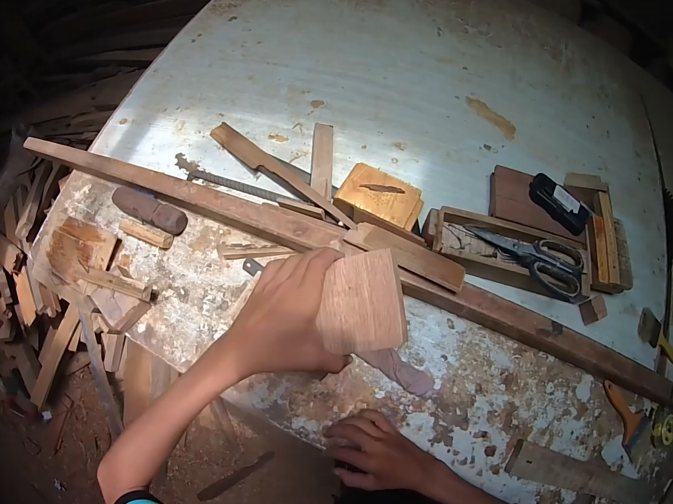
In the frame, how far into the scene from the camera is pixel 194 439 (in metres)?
1.123

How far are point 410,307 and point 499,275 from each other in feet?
0.432

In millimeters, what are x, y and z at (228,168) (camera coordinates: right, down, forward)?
(-181, -145, 552)

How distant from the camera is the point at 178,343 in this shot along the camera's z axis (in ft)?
1.495

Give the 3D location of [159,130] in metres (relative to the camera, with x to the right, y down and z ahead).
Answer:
(-0.352, -0.257, 0.603)

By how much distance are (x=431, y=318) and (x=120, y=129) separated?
73.4 centimetres

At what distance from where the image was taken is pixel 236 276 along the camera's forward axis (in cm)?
48.8

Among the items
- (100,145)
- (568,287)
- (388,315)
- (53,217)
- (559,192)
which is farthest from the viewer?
(100,145)

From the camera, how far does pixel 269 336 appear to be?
0.279 metres

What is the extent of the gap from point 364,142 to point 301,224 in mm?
202

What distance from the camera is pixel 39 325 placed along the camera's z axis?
1.294 m

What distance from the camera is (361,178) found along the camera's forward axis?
48.2 centimetres

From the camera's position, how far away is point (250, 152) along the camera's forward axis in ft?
1.819

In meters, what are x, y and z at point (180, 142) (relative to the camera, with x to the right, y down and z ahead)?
(-0.292, -0.216, 0.585)

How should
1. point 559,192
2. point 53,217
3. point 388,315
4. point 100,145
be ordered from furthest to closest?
point 100,145
point 53,217
point 559,192
point 388,315

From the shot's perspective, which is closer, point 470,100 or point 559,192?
point 559,192

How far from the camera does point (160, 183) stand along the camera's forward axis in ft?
1.627

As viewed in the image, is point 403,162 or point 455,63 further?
point 455,63

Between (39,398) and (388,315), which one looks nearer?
(388,315)

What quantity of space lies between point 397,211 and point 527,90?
505 mm

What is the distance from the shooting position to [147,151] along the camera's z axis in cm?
58.8

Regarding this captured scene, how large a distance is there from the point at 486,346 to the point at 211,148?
1.827 feet

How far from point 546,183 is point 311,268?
0.413 m
